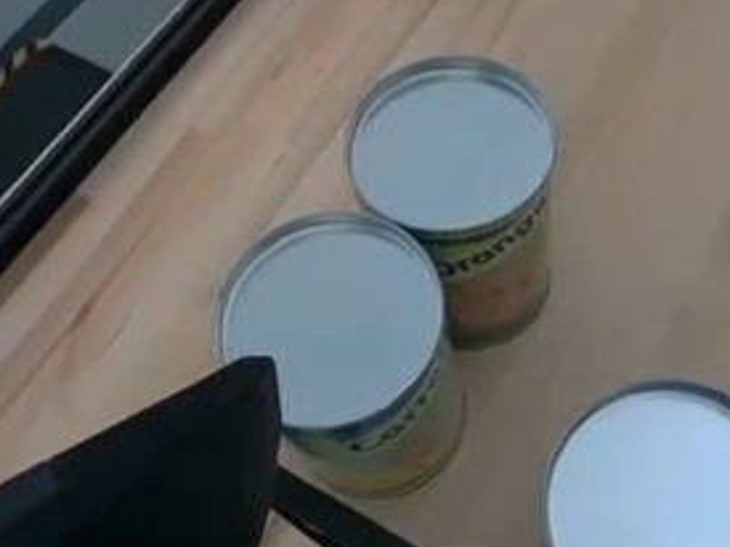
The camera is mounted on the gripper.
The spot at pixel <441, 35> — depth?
Around 60.1 cm.
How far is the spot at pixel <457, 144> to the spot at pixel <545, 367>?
Around 10.5 cm.
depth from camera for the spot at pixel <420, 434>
Around 27.3 cm.
